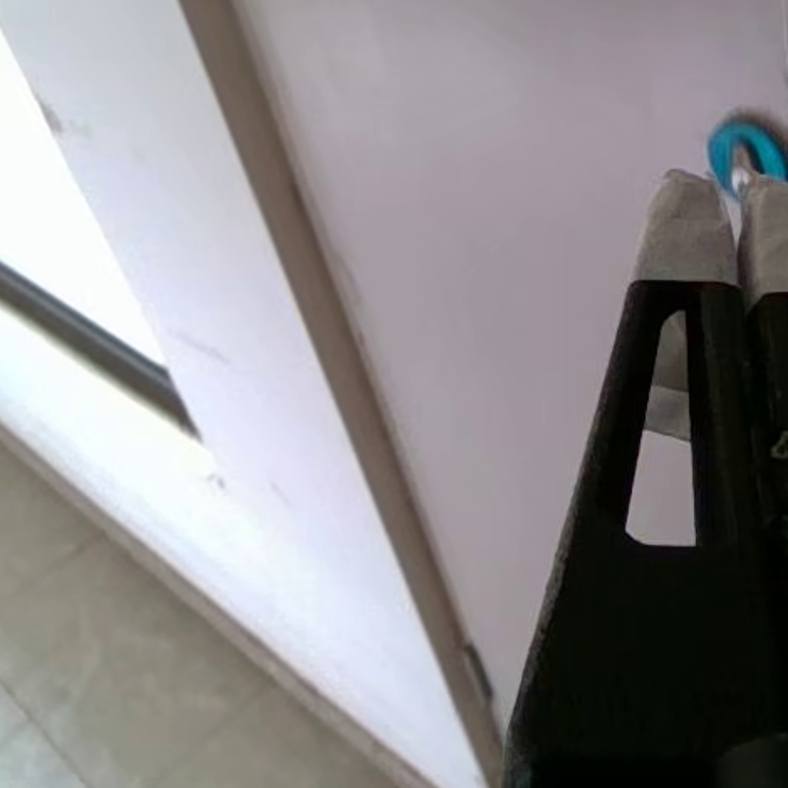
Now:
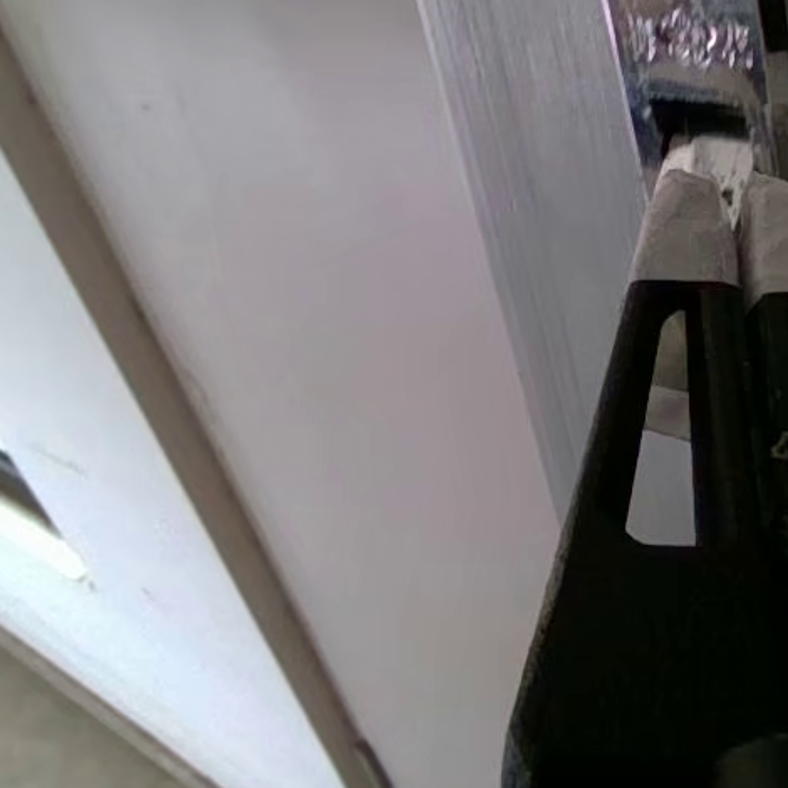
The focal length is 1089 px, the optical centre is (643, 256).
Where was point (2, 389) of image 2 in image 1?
[159, 278]
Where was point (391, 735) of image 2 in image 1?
[497, 639]
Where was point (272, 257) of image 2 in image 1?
[436, 131]
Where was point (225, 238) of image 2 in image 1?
[391, 114]
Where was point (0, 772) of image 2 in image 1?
[120, 664]
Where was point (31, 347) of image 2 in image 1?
[192, 232]
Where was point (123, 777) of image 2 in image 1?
[232, 677]
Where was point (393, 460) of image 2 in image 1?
[533, 341]
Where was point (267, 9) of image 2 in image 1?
out of view
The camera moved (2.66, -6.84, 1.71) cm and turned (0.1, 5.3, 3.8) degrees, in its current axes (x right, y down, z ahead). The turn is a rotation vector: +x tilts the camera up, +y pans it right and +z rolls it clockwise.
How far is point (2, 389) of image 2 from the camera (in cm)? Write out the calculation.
Same point in image 1: (159, 278)
Lens distortion: small
Without the rotation = (159, 278) rotated by (-0.1, -5.3, -3.8) degrees = (36, 318)
Shift in y = 318 - 389 = -71 px
Pixels from centre = 318 - 256 = 62 px
Depth = (focal length * move down - pixels from centre * move ahead) / shift = (1089 * (-6.84) - 62 * 1.71) / (-71) = (-7448.76 - 106.02) / (-71) = -7554.78 / (-71) = 106.4 cm
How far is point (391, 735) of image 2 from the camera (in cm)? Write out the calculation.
Same point in image 1: (497, 639)
Lens distortion: small
Without the rotation = (497, 639) rotated by (-0.1, -5.3, -3.8) degrees = (419, 660)
Shift in y = 660 - 735 = -75 px
Pixels from centre = 660 - 256 = 404 px
Depth = (focal length * move down - pixels from centre * move ahead) / shift = (1089 * (-6.84) - 404 * 1.71) / (-75) = (-7448.76 - 690.84) / (-75) = -8139.6 / (-75) = 108.5 cm
